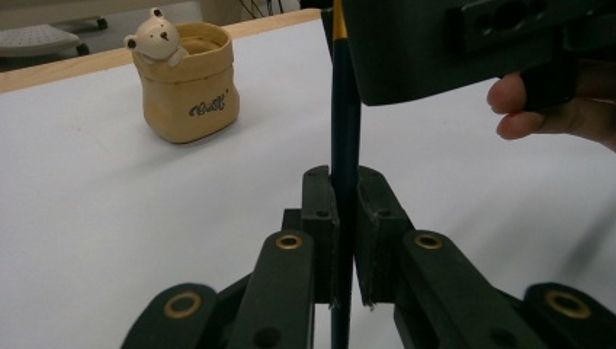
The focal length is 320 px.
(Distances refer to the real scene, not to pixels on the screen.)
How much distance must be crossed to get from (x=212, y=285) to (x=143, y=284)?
1.64 inches

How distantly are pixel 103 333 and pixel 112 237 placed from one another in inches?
2.48

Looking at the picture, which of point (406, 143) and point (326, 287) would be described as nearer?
point (326, 287)

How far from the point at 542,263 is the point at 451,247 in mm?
207

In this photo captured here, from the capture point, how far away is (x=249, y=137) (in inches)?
11.41

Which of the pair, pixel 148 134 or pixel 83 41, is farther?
pixel 83 41

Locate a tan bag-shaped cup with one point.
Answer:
(191, 90)

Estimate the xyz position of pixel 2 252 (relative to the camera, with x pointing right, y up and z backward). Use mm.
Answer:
(-193, -49, -197)

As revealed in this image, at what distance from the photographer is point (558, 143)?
310 mm

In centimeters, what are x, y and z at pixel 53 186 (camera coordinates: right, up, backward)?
(-19.2, -0.9, -23.6)

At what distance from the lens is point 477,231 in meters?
0.23

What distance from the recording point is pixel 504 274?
0.682 feet

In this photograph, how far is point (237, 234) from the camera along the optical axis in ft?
0.71

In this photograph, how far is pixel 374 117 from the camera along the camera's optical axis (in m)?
0.32

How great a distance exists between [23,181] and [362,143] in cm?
27.4

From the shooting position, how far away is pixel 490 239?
22.7cm

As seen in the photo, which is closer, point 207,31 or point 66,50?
point 207,31

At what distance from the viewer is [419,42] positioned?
2.44 inches
